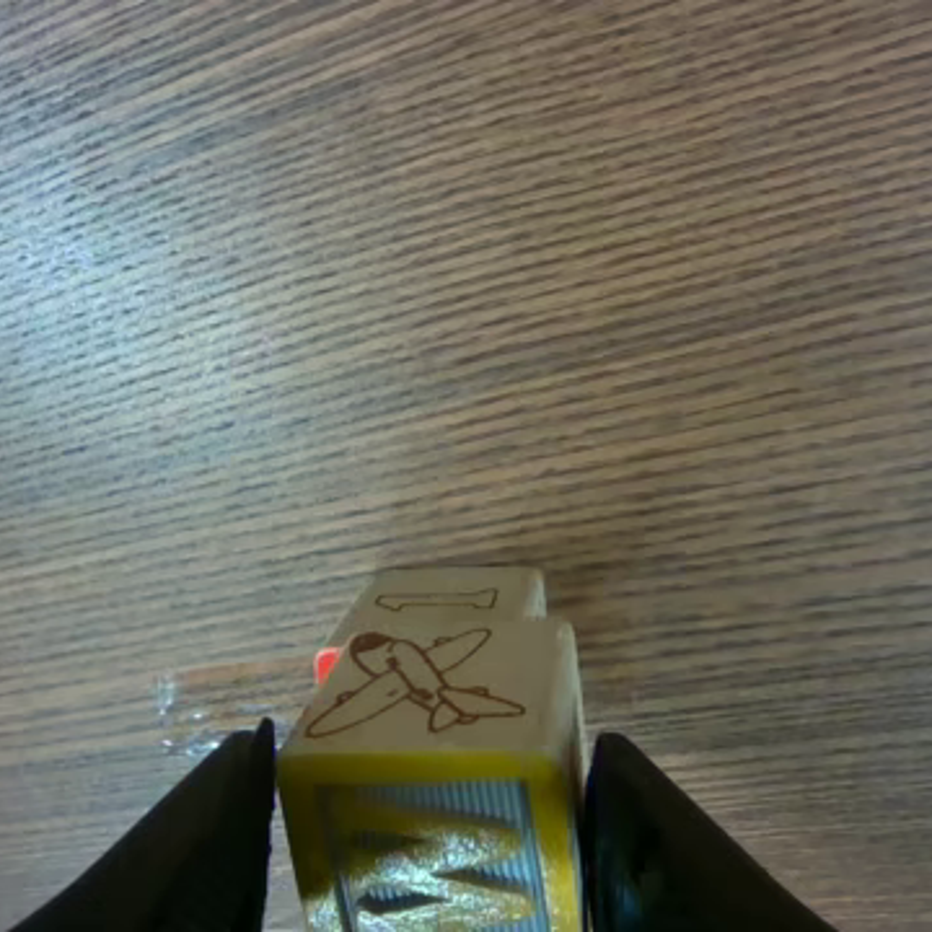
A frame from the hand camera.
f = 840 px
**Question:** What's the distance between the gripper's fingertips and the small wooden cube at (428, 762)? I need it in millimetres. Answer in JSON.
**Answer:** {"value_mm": 12}

